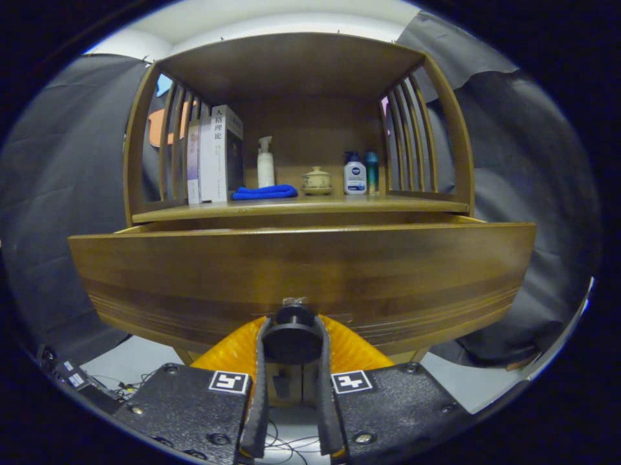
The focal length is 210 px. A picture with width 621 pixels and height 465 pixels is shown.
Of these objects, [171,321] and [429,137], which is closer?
[171,321]

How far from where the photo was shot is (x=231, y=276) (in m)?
0.144

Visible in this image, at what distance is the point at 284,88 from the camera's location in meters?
0.479

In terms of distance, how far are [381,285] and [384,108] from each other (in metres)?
0.651

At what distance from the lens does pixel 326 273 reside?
148 millimetres

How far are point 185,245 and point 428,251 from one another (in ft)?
0.621

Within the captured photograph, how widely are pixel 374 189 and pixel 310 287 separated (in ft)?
1.747

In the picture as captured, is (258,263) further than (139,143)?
No

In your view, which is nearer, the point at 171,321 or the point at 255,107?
the point at 171,321

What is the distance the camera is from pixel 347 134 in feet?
1.953

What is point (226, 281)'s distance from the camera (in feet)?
0.476

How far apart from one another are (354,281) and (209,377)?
122 millimetres

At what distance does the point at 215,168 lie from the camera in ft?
1.437

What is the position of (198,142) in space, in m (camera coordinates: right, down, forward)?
(-0.272, -0.261, 0.417)

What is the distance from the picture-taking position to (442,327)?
0.556ft

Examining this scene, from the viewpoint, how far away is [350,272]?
0.148m

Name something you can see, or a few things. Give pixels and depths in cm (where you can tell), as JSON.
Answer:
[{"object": "white spray bottle", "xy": [265, 163], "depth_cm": 56.2}, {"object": "folded blue cloth", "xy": [264, 192], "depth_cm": 49.6}, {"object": "round dark knob", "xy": [291, 339], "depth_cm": 11.0}, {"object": "cabinet", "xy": [296, 64]}, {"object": "small lidded pot", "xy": [317, 181], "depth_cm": 56.2}]

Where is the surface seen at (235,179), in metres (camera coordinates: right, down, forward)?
(-0.199, -0.165, 0.514)
